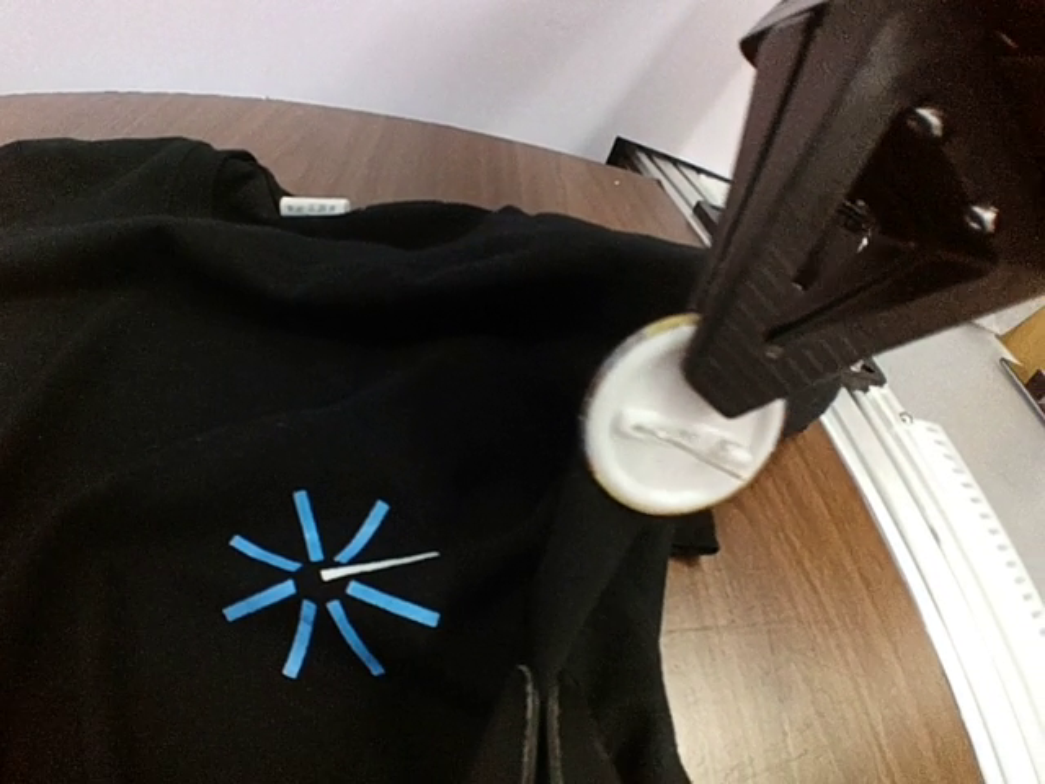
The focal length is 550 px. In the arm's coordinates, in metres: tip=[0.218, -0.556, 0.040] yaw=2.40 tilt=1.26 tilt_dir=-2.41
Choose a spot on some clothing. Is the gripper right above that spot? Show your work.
Clothing: at (255, 400)
Going straight down, the gripper lands at: (507, 726)
Offset right in the picture ≈ -0.083 m
Offset up in the picture ≈ 0.079 m
Picture right, in the arm's axes = (cos(yaw), sin(yaw)) = (cos(2.40), sin(2.40)) = (-0.737, 0.675)
Picture up, in the arm's axes = (-sin(yaw), cos(yaw)) = (-0.675, -0.737)
Move = offset right * picture right + offset up * picture up = -0.083 * (-0.737, 0.675) + 0.079 * (-0.675, -0.737) = (0.008, -0.114) m
New position = tip + move = (0.218, -0.556) + (0.008, -0.114) = (0.226, -0.670) m
Distance to move = sqrt(0.008^2 + (-0.114)^2) = 0.114 m
Lined up (within 0.02 m)? 0.114 >= 0.02, so no
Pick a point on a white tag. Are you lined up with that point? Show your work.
White tag: at (291, 204)
Going straight down, the gripper lands at: (507, 726)
Offset right in the picture ≈ -0.107 m
Offset up in the picture ≈ 0.173 m
Picture right, in the arm's axes = (cos(yaw), sin(yaw)) = (cos(2.40), sin(2.40)) = (-0.737, 0.675)
Picture up, in the arm's axes = (-sin(yaw), cos(yaw)) = (-0.675, -0.737)
Move = offset right * picture right + offset up * picture up = -0.107 * (-0.737, 0.675) + 0.173 * (-0.675, -0.737) = (-0.038, -0.200) m
New position = tip + move = (0.218, -0.556) + (-0.038, -0.200) = (0.180, -0.756) m
Distance to move = sqrt((-0.038)^2 + (-0.200)^2) = 0.204 m
Lined up (within 0.02 m)? 0.204 >= 0.02, so no
